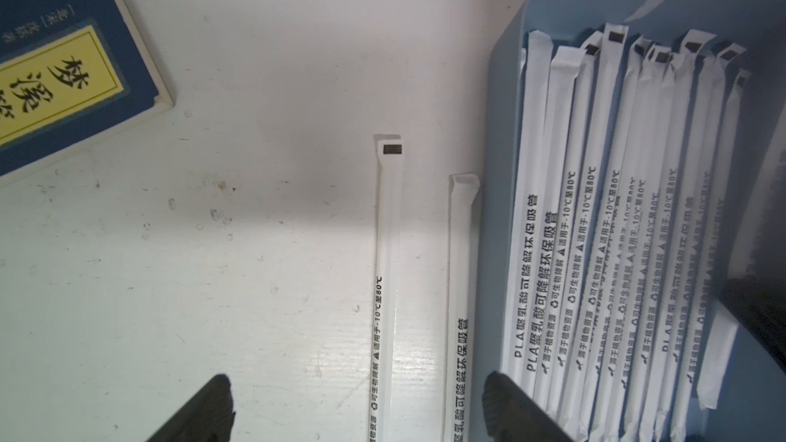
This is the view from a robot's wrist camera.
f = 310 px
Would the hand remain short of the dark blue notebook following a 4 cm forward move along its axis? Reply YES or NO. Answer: YES
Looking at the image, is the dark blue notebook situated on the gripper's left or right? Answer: left
